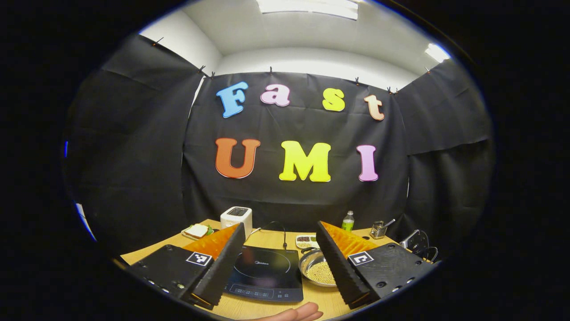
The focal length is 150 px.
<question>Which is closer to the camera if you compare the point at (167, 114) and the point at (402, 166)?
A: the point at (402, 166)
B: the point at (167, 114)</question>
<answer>B: the point at (167, 114)</answer>
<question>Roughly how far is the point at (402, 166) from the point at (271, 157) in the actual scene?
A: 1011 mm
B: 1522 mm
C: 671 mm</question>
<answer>A: 1011 mm</answer>
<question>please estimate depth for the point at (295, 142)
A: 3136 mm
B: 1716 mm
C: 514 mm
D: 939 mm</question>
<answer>D: 939 mm</answer>
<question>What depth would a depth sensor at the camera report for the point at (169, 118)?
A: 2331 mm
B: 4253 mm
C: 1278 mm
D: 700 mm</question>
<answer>D: 700 mm</answer>
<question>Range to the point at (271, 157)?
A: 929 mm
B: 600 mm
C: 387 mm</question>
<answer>A: 929 mm</answer>
